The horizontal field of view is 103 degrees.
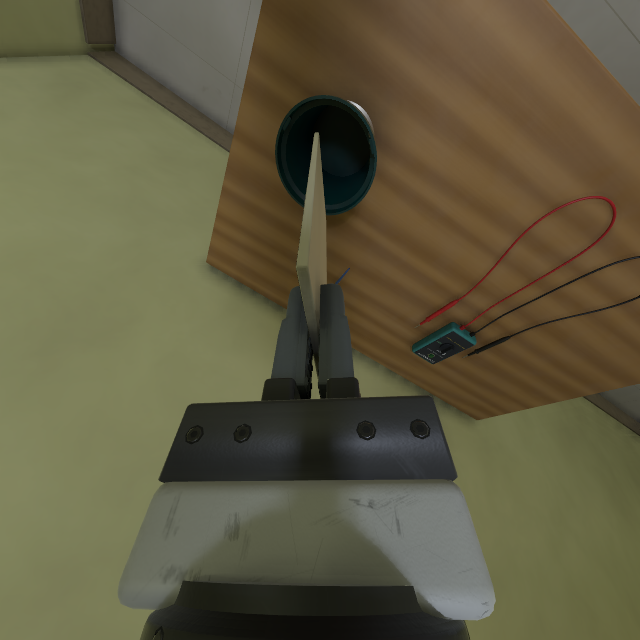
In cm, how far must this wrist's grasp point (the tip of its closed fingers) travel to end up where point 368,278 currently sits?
40.1

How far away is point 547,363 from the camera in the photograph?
54.7 centimetres

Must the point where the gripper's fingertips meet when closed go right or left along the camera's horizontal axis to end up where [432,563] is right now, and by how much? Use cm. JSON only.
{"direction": "right", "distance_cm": 2.1}

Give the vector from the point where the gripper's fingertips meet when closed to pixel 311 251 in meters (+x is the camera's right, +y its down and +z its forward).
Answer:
(-0.002, -0.013, -0.037)

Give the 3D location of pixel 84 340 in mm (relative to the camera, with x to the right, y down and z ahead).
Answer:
(-396, 34, 427)

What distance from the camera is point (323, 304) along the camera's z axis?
0.370 feet

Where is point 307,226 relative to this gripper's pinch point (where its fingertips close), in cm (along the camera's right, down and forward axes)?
(-0.3, -2.4, -3.2)

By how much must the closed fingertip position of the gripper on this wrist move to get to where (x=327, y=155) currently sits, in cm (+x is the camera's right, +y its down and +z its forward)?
(1.2, -21.6, 22.2)

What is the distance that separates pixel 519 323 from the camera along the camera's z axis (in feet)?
1.619

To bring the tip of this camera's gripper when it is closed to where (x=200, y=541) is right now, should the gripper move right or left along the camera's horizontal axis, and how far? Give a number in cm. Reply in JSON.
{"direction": "left", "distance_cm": 2.2}

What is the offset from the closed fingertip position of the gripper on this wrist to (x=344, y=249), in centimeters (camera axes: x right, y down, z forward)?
(4.8, -12.1, 34.9)

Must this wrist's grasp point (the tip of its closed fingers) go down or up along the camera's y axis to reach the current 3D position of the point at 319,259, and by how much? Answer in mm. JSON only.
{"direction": "up", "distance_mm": 20}

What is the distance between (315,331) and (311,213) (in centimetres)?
5.0

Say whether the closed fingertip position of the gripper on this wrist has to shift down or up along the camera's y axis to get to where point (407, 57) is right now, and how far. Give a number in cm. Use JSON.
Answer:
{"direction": "up", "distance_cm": 28.2}

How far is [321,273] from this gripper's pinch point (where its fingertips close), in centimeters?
1.9

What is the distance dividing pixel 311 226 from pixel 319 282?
0.099 ft

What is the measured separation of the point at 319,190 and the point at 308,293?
118mm

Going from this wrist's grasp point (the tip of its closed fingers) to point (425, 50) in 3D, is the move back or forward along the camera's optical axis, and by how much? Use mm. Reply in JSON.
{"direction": "forward", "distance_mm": 147}

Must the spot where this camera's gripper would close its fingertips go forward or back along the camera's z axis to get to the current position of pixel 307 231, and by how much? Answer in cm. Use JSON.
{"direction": "back", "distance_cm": 3.5}

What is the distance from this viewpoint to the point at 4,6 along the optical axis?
1.968 ft
